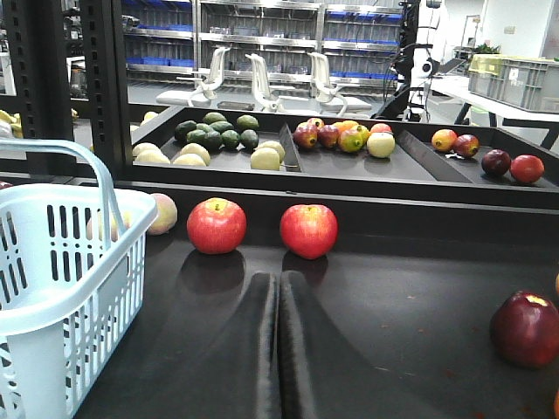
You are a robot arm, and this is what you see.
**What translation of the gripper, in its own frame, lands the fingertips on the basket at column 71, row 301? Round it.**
left: 0.16 metres; down: 0.12 metres; forward: 0.19 metres

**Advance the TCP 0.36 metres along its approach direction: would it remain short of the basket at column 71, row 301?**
nope

